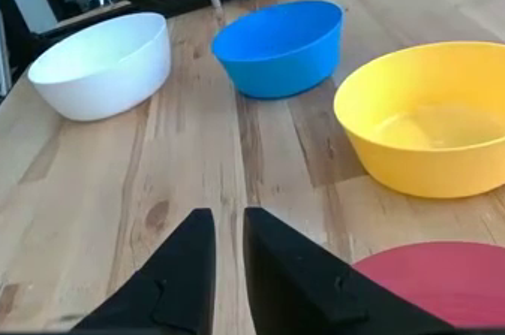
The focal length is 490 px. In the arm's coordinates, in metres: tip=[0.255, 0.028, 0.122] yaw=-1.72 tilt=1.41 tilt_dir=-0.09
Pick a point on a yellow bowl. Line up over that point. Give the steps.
Yellow bowl: at (445, 105)
Spot straight below the gripper: below the image
Gap right in the image ≈ 0.130 m
Gap up in the image ≈ 0.223 m
Image right, in the arm's axes = (cos(yaw), sin(yaw)) = (cos(-1.72), sin(-1.72)) = (-0.149, -0.989)
Image up, in the arm's axes = (-sin(yaw), cos(yaw)) = (0.989, -0.149)
Move = gap right × image right + gap up × image up = 0.130 × (-0.149, -0.989) + 0.223 × (0.989, -0.149) = (0.201, -0.162) m
Goal = tip + move = (0.255, 0.028) + (0.201, -0.162) = (0.456, -0.134) m
Distance to move = √(0.201² + (-0.162)²) = 0.258 m
Lined up to begin with (within 0.02 m)? 0.258 ≥ 0.02, so no
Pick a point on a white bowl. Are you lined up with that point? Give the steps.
White bowl: at (99, 72)
Spot straight below the gripper: below the image
Gap right in the image ≈ -0.132 m
Gap up in the image ≈ 0.353 m
Image right, in the arm's axes = (cos(yaw), sin(yaw)) = (cos(-1.72), sin(-1.72)) = (-0.149, -0.989)
Image up, in the arm's axes = (-sin(yaw), cos(yaw)) = (0.989, -0.149)
Move = gap right × image right + gap up × image up = -0.132 × (-0.149, -0.989) + 0.353 × (0.989, -0.149) = (0.369, 0.078) m
Goal = tip + move = (0.255, 0.028) + (0.369, 0.078) = (0.624, 0.106) m
Distance to move = √(0.369² + 0.078²) = 0.377 m
Lined up (within 0.02 m)? 0.377 ≥ 0.02, so no
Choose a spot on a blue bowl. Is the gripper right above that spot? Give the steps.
Blue bowl: at (283, 27)
Spot straight below the gripper: below the image
Gap right in the image ≈ 0.048 m
Gap up in the image ≈ 0.387 m
Image right, in the arm's axes = (cos(yaw), sin(yaw)) = (cos(-1.72), sin(-1.72)) = (-0.149, -0.989)
Image up, in the arm's axes = (-sin(yaw), cos(yaw)) = (0.989, -0.149)
Move = gap right × image right + gap up × image up = 0.048 × (-0.149, -0.989) + 0.387 × (0.989, -0.149) = (0.376, -0.105) m
Goal = tip + move = (0.255, 0.028) + (0.376, -0.105) = (0.631, -0.077) m
Distance to move = √(0.376² + (-0.105)²) = 0.390 m
Lined up (within 0.02 m)? 0.390 ≥ 0.02, so no
